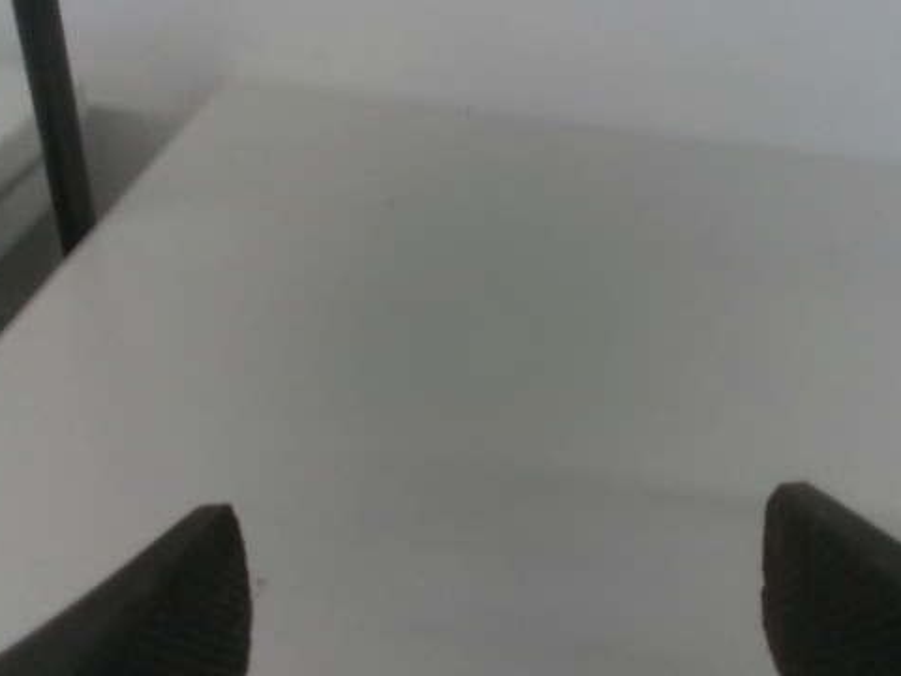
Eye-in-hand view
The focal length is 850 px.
tell me up or down in the wrist image to point at the thin dark rod
Answer:
up
If the hand keeps moving straight where it points, how far until the fingertips are level with the thin dark rod? Use millimeters. Digits only.
Answer:
313
need to line the fingers up with the thin dark rod, which way, left or right?
Answer:
left
